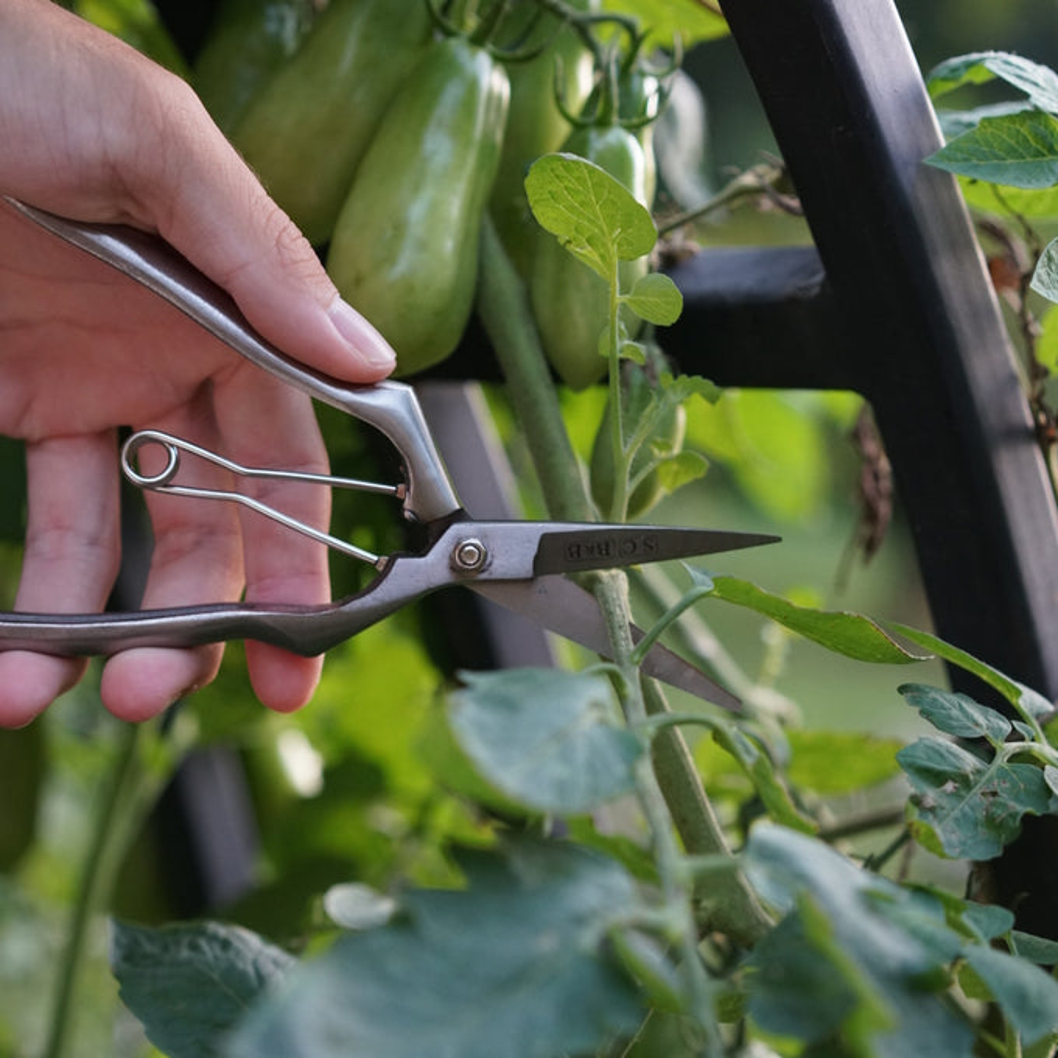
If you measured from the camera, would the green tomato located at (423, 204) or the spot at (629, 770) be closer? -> The spot at (629, 770)
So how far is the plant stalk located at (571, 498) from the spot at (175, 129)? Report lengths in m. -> About 0.130 m
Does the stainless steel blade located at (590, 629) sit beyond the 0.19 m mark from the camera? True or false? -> True
